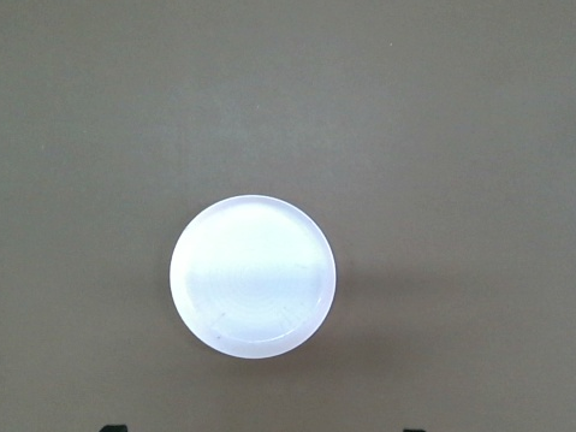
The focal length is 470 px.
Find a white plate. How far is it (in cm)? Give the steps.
Position in the image: (253, 277)
Endpoints: (195, 218), (310, 334)
Size in the image = √((310 − 195)² + (334 − 218)²) = 163 px
Real size ≈ 18.3 cm
Depth = focal length × real size ÷ size in the image = 470 × 18.3 ÷ 163 = 52.8 cm
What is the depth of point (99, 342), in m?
0.540
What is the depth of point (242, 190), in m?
0.523
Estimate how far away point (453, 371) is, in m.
0.559
